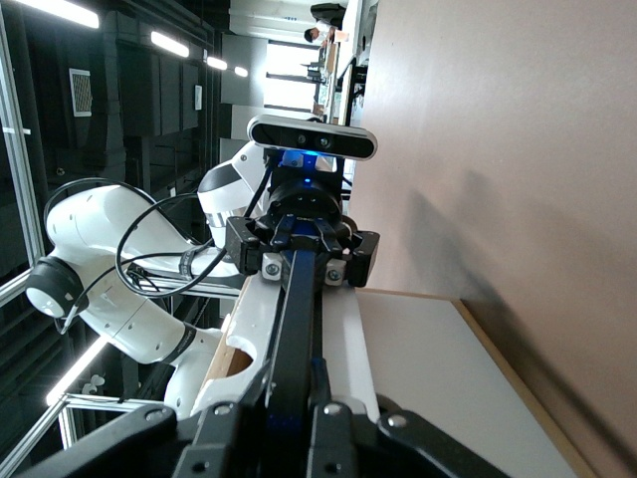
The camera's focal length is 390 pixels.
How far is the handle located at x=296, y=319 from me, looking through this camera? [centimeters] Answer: 16.9 centimeters
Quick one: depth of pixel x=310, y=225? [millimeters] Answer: 301 millimeters
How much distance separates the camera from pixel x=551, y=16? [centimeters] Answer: 27.3 centimeters
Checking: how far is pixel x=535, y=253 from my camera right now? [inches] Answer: 10.4 inches
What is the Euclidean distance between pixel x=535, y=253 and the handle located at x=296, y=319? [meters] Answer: 0.186 meters
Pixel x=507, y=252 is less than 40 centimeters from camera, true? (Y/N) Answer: Y
